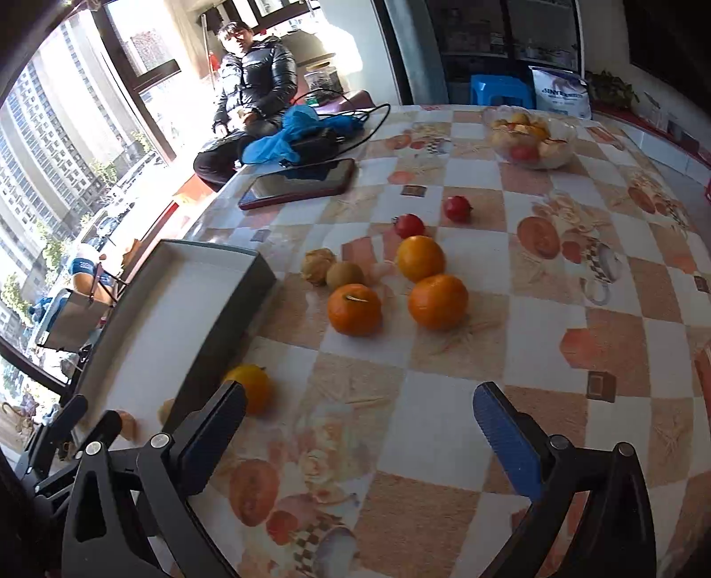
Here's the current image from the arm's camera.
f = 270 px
From the viewpoint of this photo, the phone at pixel x=299, y=182 is 32.2 cm away.
The phone at pixel x=299, y=182 lies at a distance from the papery husk at pixel x=318, y=265 of about 17.4 cm.
Of the surface at x=161, y=315 and the papery husk at pixel x=318, y=265, the one with the larger depth is the surface at x=161, y=315.
Measured from the camera, the surface at x=501, y=365 is 15.1 cm away.
Of the surface at x=359, y=452 and the surface at x=343, y=287, the shallower in depth is the surface at x=359, y=452.
The nearer to the camera, of the surface at x=400, y=473 and the surface at x=403, y=201, is the surface at x=400, y=473.
From the surface at x=161, y=315 to the surface at x=403, y=201 it is 29.6 cm.
The depth of the surface at x=513, y=323 is 16.2 cm.
